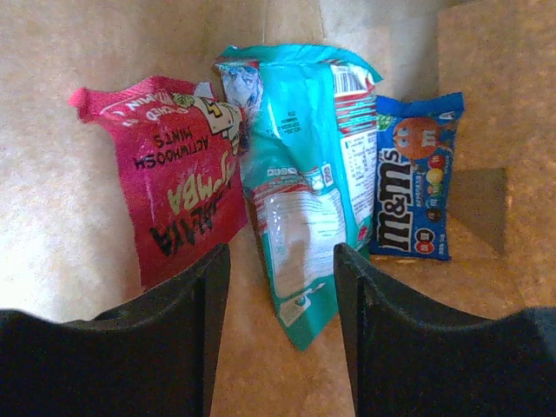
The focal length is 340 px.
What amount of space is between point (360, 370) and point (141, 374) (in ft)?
0.21

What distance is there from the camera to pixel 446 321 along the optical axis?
0.07 m

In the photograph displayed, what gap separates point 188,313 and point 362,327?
4.7cm

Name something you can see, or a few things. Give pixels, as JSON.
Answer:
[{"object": "teal packet", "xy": [304, 192]}, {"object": "pink mint packet", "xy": [178, 195]}]

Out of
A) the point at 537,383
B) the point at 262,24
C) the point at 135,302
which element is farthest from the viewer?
the point at 262,24

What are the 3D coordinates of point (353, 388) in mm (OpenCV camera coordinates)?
(23, 57, 110)

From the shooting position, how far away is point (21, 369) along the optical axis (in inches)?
1.44

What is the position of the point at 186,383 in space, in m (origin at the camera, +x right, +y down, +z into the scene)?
(-0.024, 0.042, 0.084)

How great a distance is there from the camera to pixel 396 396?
0.07 meters

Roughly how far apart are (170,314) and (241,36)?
176 mm

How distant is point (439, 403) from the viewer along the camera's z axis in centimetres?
5.6

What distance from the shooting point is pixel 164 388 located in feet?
0.23

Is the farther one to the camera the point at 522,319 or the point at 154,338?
the point at 154,338

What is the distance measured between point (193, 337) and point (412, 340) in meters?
0.06

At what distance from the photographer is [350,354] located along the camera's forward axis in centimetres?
11.4

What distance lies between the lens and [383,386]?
0.250 feet

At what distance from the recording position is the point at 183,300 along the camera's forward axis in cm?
8.5

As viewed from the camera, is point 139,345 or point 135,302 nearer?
point 139,345
